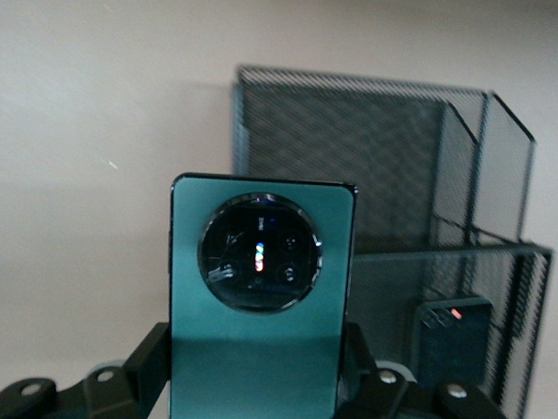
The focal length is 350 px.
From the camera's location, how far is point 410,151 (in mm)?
395

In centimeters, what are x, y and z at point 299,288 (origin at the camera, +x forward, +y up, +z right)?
(13.0, -3.0, 0.8)

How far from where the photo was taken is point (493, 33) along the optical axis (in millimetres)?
398

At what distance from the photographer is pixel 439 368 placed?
30.8 cm

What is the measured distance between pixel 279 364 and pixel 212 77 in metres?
0.287

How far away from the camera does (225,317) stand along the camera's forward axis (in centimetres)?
13.3

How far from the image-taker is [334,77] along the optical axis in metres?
0.364

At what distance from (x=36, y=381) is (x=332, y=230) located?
0.108 m

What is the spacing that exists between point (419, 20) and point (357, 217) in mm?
227

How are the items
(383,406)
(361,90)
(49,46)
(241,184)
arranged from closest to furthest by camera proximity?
1. (383,406)
2. (241,184)
3. (49,46)
4. (361,90)

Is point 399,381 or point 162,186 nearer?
point 399,381

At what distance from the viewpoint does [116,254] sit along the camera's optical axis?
0.345 metres

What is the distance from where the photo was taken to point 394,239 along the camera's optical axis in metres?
0.410

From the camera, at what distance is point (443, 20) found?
0.382 meters

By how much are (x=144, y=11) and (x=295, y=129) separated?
0.178 m

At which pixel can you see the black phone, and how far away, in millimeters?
(451, 339), 307 millimeters

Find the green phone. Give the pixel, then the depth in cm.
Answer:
[261, 299], 13.0 cm

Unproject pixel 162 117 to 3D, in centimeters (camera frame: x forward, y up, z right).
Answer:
(33.5, 8.9, -11.2)

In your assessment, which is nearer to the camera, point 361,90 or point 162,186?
point 162,186
